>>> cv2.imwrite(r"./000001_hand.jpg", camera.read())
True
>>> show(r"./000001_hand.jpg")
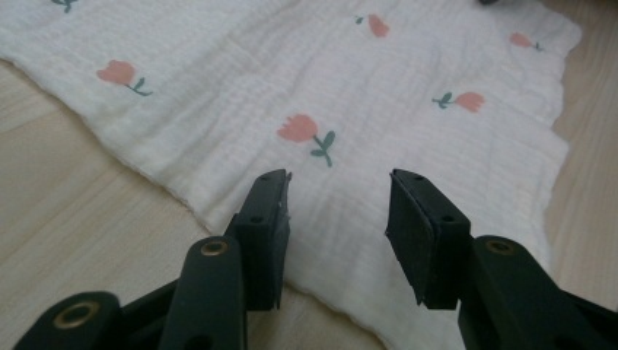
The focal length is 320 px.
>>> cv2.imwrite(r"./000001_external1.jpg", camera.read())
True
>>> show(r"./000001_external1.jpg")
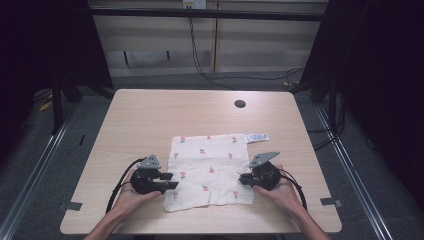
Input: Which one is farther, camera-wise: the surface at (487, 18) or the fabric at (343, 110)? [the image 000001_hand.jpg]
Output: the surface at (487, 18)
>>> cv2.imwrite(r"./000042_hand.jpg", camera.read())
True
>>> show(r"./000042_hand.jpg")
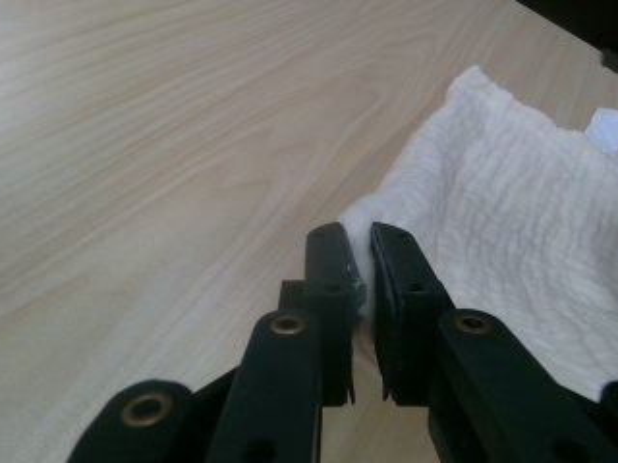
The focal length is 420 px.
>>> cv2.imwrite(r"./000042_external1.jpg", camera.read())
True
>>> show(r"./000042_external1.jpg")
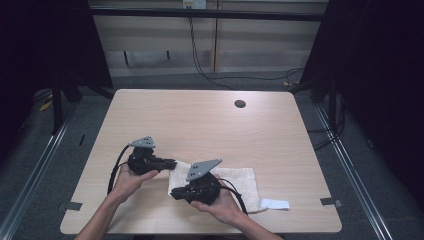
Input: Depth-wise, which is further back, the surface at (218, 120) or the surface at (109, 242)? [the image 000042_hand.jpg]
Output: the surface at (218, 120)
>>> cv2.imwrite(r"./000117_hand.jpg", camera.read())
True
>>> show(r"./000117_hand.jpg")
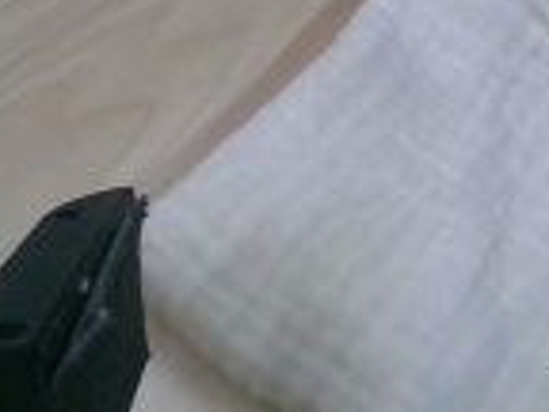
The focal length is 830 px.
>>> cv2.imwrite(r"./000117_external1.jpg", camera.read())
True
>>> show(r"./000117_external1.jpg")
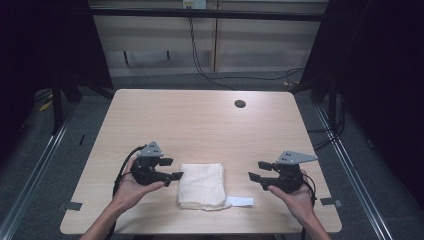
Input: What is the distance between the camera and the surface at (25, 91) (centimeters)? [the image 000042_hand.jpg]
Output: about 19.3 cm
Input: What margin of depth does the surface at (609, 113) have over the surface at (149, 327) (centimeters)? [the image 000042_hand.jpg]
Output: about 20.4 cm
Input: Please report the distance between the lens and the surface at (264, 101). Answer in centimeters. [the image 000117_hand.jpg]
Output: about 22.6 cm
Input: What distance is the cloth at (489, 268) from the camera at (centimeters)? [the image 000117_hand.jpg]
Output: about 19.3 cm
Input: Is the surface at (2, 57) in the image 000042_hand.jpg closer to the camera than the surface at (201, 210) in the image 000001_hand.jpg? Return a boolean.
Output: false
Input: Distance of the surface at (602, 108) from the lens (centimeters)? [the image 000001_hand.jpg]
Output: about 19.4 cm
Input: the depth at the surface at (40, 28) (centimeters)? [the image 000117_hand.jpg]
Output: about 23.0 cm
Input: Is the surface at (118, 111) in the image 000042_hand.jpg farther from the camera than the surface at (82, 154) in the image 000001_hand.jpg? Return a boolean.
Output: true
